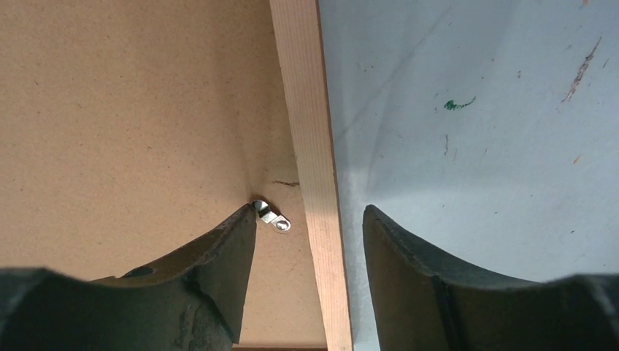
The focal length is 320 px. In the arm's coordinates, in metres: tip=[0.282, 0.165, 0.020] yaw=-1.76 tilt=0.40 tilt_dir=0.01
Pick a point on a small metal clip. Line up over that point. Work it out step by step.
Small metal clip: at (269, 217)
Where the gripper would land: (308, 211)
Error right in the picture ≈ -0.020 m
Error up in the picture ≈ -0.010 m
Picture right, in the arm's axes = (cos(yaw), sin(yaw)) = (cos(-1.76), sin(-1.76)) = (-0.188, -0.982)
Picture up, in the arm's axes = (-sin(yaw), cos(yaw)) = (0.982, -0.188)
Move = error right × picture right + error up × picture up = -0.020 × (-0.188, -0.982) + (-0.010) × (0.982, -0.188) = (-0.006, 0.022) m
Goal = tip + move = (0.282, 0.165) + (-0.006, 0.022) = (0.276, 0.187) m
Distance to move = √((-0.006)² + 0.022²) = 0.023 m
Lined up to begin with (within 0.02 m)? 0.023 ≥ 0.02, so no
